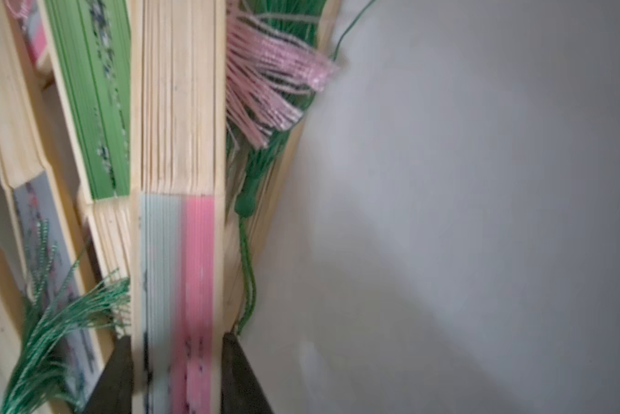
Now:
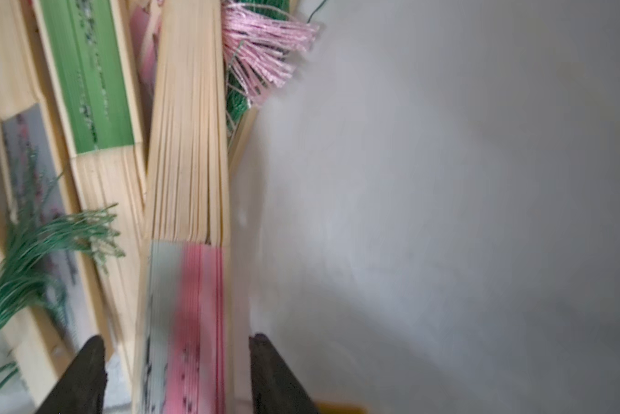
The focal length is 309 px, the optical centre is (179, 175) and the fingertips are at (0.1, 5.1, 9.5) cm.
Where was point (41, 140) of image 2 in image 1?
[50, 210]
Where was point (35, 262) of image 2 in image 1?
[52, 347]
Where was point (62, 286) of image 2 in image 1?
[80, 373]
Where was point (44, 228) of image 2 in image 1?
[59, 307]
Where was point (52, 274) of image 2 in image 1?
[69, 361]
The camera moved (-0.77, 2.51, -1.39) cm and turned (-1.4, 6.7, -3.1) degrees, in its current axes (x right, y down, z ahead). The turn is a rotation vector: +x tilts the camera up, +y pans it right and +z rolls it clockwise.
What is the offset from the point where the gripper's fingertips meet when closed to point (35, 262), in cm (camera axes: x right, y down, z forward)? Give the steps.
Same point in image 1: (52, 347)
Lens distortion: small
With the camera's turn undone = (52, 347) rotated by (1.4, -6.7, 3.1) degrees = (0, 339)
Shift in y = 339 - 262 = 77 px
Pixels from centre = 339 - 175 = 164 px
Depth = (focal length × move down - pixels from centre × move ahead) / shift = (309 × 2.51 - 164 × (-1.39)) / 77 = (775.59 - (-227.96)) / 77 = 1003.55 / 77 = 13.0 cm
Right of the camera ≈ -6.1 cm
Down from the camera ≈ 3.4 cm
Offset = (right, down, depth) - fingertips = (-6.1, 3.4, 13.0) - (0.1, 5.1, 9.5) = (-6.2, -1.7, 3.5) cm
Between the fingers? no
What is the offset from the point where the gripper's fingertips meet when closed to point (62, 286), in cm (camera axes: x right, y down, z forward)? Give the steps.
Same point in image 1: (80, 373)
Lens distortion: small
With the camera's turn undone = (80, 373) rotated by (1.4, -6.7, 3.1) degrees = (29, 365)
Shift in y = 365 - 286 = 79 px
Pixels from centre = 365 - 175 = 190 px
Depth = (focal length × move down - pixels from centre × move ahead) / shift = (309 × 2.51 - 190 × (-1.39)) / 79 = (775.59 - (-264.1)) / 79 = 1039.69 / 79 = 13.2 cm
Right of the camera ≈ -5.0 cm
Down from the camera ≈ 4.4 cm
Offset = (right, down, depth) - fingertips = (-5.0, 4.4, 13.2) - (0.1, 5.1, 9.5) = (-5.1, -0.7, 3.7) cm
Between the fingers? no
